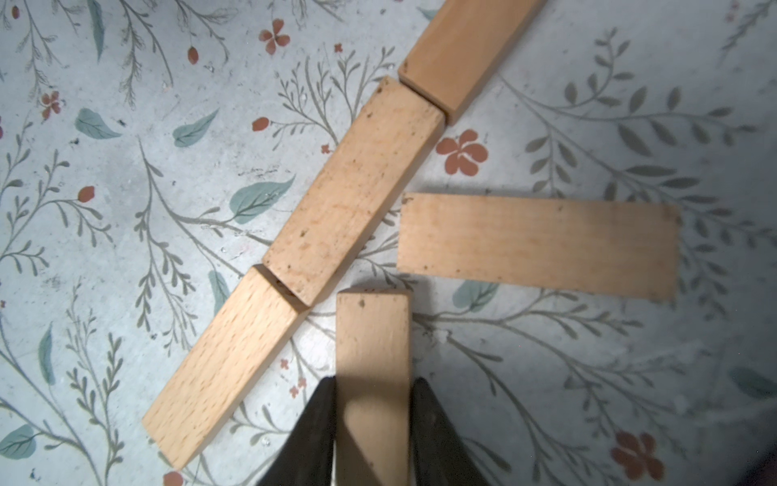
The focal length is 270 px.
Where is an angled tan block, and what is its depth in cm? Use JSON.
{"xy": [260, 316], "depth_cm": 9.7}
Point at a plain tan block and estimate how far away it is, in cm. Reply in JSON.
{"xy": [392, 135], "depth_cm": 9.0}
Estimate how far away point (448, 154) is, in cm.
10.0
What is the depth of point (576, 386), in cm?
8.8
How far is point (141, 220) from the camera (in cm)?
12.8
